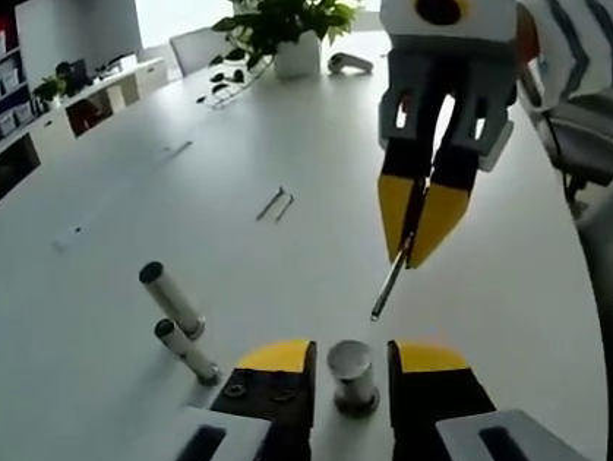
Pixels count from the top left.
[request] How far from the camera would you say the short metal pin at (354, 385) is in cm?
[reply] About 12.7 centimetres.
[request] What's the spatial distance between the short metal pin at (354, 385) and the spot at pixel (217, 366) in cm?
[reply] About 11.3 centimetres, straight-line.
[request] How far apart, point to point, are the spot at pixel (392, 57) and the spot at pixel (120, 366) in cm?
[reply] Close to 29.9 centimetres.
